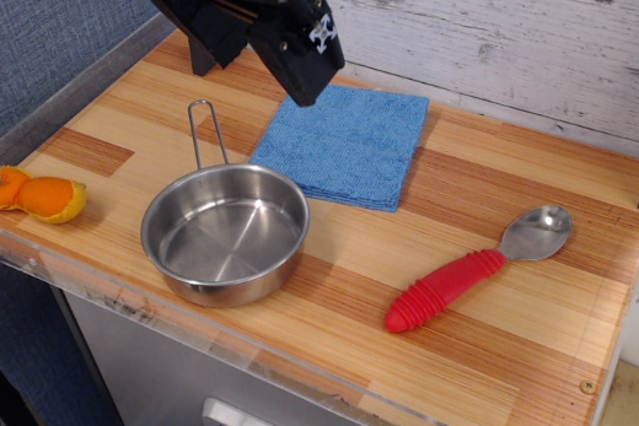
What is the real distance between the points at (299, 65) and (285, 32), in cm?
2.5
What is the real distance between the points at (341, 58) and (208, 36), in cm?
6.2
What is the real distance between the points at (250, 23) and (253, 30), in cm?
0.3
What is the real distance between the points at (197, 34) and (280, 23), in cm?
7.0
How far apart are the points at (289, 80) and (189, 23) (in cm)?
5.9
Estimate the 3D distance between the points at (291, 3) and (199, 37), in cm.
8.2
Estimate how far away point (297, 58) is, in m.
0.267
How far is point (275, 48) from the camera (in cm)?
25.8
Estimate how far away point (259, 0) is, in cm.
25.5
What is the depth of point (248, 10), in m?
0.268
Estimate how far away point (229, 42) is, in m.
0.326
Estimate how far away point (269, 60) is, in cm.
27.0
